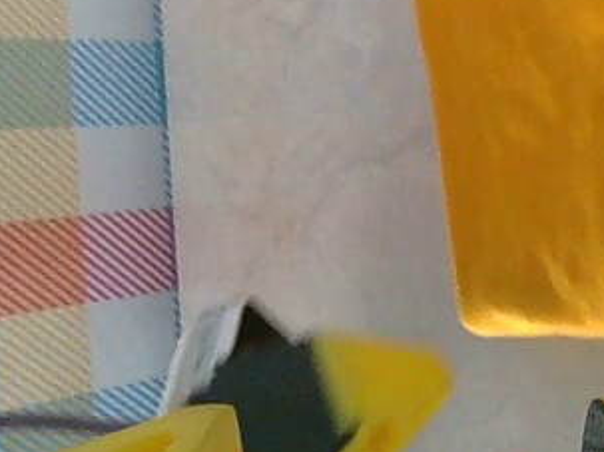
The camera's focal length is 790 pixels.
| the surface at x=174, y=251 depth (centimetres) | 85 |
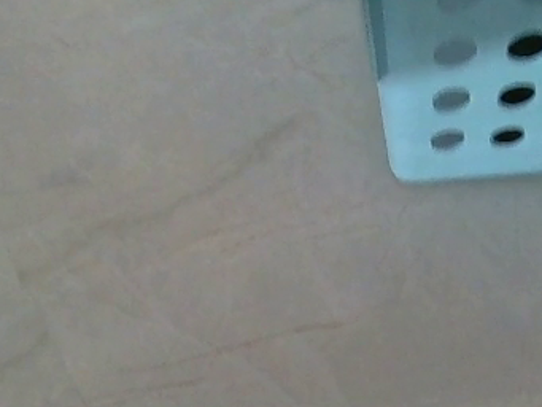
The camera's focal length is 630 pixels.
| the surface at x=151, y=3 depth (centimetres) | 24 |
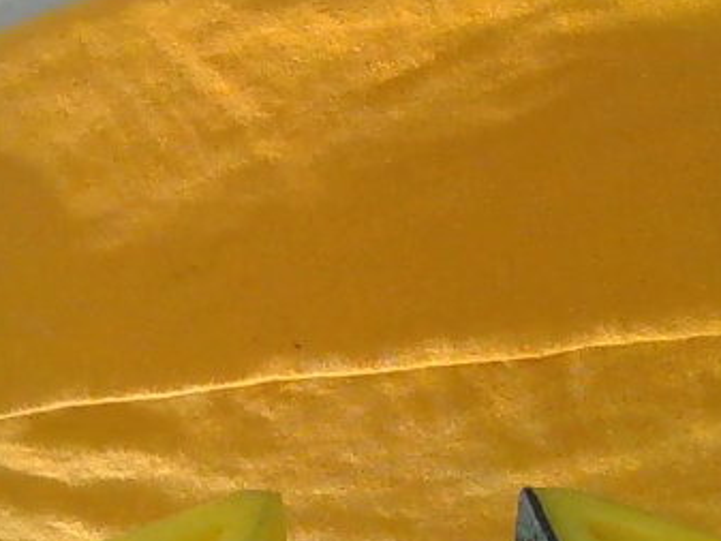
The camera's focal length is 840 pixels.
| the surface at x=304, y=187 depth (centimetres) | 20 |
